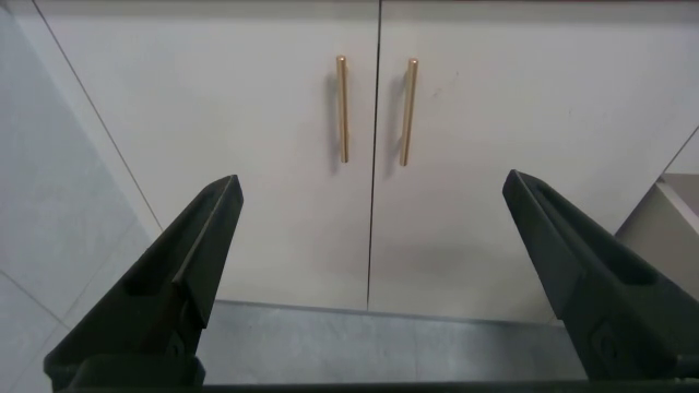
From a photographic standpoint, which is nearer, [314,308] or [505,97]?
[505,97]

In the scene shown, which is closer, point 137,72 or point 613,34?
point 613,34

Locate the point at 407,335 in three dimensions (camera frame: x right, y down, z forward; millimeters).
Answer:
(137, 309, 825)

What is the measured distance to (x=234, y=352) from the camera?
0.804 meters

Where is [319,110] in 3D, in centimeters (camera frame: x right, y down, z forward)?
(-3.4, -10.7, 43.5)

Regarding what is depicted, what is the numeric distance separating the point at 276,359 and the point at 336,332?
0.472 feet

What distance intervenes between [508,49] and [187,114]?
1.237ft

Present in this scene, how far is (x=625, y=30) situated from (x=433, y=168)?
0.238 metres

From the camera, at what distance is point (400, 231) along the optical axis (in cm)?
57.9

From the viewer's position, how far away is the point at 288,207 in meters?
0.561

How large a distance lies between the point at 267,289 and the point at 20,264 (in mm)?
392

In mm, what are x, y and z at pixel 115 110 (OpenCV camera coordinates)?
(-296, -113, 461)

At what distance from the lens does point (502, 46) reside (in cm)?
36.6

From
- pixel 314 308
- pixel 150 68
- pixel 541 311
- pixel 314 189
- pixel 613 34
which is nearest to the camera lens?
pixel 613 34

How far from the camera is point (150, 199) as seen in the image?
0.573m

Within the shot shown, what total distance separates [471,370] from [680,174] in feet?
1.727

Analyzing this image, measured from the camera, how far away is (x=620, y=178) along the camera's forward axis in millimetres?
474

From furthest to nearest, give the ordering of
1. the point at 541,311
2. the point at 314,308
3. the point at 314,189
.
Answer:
the point at 314,308 → the point at 541,311 → the point at 314,189

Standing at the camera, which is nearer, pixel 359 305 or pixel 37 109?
pixel 37 109

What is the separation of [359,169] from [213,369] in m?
0.582

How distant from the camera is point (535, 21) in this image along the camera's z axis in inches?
13.64

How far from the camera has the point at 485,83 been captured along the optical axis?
1.297 ft

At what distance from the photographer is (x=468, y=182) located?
49.7cm
